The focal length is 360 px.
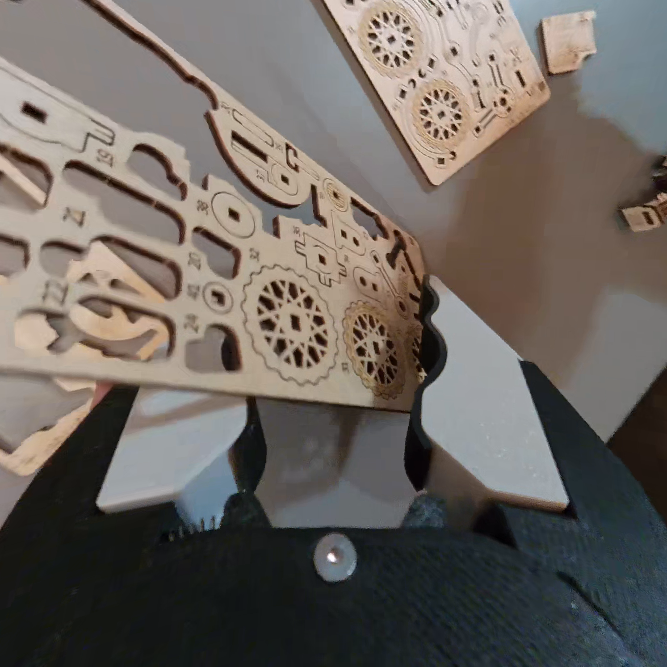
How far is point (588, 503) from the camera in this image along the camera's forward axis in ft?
0.20

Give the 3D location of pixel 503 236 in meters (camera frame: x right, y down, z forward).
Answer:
(0.097, -0.056, 0.200)

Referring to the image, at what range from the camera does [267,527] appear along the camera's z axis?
0.06 m

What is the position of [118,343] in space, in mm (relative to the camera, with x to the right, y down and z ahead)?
(-91, 4, 155)

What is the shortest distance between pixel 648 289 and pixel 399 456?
0.666 feet

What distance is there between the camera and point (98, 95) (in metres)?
0.14

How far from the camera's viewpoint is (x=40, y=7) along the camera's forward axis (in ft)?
0.42

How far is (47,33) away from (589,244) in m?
0.29

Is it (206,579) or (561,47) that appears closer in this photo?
(206,579)

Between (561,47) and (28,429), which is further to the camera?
(561,47)

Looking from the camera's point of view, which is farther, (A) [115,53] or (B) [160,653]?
(A) [115,53]

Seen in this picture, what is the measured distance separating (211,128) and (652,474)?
329 millimetres

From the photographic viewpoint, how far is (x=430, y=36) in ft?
0.55

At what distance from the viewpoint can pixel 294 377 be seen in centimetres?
8.7

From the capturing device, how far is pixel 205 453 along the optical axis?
7.0 cm

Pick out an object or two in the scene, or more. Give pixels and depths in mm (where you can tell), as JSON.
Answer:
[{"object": "grey table", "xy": [492, 208], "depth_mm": 195}, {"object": "thin wooden parts sheet", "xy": [172, 236]}]

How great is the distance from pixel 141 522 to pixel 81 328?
0.389 feet

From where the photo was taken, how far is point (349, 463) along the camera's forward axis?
0.20 m
